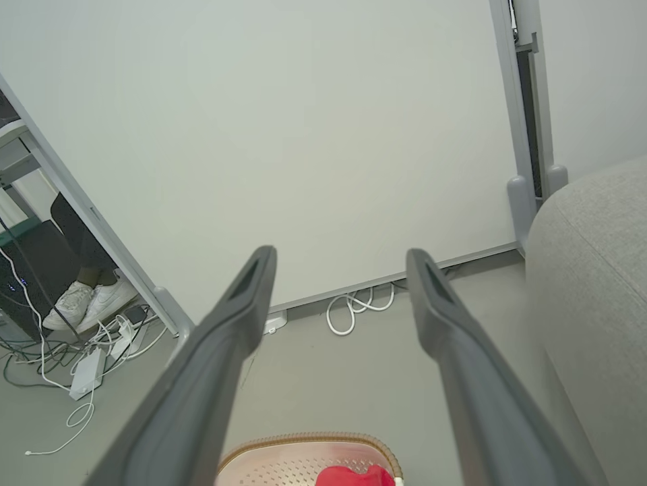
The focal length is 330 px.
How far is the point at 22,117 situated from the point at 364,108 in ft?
2.49

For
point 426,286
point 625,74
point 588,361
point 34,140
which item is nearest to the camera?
point 426,286

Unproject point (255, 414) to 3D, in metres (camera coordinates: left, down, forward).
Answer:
(0.154, 0.384, 0.745)

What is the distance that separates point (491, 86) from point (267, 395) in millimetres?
810

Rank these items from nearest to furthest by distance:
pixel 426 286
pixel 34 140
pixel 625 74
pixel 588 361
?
pixel 426 286, pixel 588 361, pixel 625 74, pixel 34 140

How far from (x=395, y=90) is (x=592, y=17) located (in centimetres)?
35.3

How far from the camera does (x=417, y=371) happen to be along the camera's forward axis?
2.181 feet

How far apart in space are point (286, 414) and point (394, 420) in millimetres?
240

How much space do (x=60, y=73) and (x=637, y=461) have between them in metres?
1.04

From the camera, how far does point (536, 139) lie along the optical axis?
63.2 centimetres

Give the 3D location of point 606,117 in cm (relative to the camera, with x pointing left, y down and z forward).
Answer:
(-54.7, -24.3, 58.4)

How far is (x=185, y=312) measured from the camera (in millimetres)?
990

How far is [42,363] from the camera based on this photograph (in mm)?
1408

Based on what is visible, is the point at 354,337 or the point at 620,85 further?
the point at 354,337

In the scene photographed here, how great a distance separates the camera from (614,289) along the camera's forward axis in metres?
0.27

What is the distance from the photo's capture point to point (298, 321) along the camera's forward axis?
96.3cm

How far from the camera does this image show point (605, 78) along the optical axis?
1.807 ft

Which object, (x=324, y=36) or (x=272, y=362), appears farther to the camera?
(x=272, y=362)

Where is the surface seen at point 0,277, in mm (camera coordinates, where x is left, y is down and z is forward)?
(1405, 151, 1452)

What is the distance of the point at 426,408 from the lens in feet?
1.94

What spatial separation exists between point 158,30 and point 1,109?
0.58 meters

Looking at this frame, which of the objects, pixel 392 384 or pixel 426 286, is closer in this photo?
pixel 426 286

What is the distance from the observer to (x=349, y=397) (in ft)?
2.23
